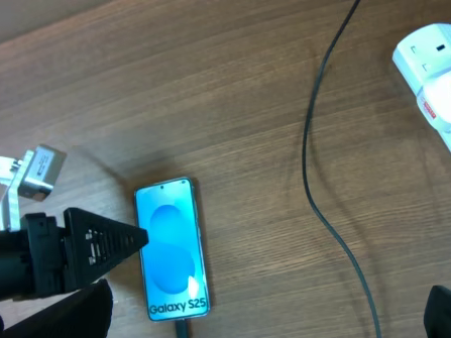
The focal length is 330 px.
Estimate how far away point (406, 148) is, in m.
0.34
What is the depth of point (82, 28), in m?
0.43
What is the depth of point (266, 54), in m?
0.38
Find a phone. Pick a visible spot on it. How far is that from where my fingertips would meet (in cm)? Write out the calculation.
Where the fingertips would meet: at (267, 301), depth ≈ 9.5 cm
Phone: at (174, 272), depth ≈ 34.5 cm
Ahead = object depth - fingertip depth = 34.5 - 9.5 = 25.0 cm
Right of the fingertips ≈ -9.9 cm
Down from the fingertips ≈ 6.2 cm
Total distance = sqrt(ahead^2 + right^2 + down^2) = sqrt(25.0^2 + (-9.9)^2 + 6.2^2) = 27.6 cm
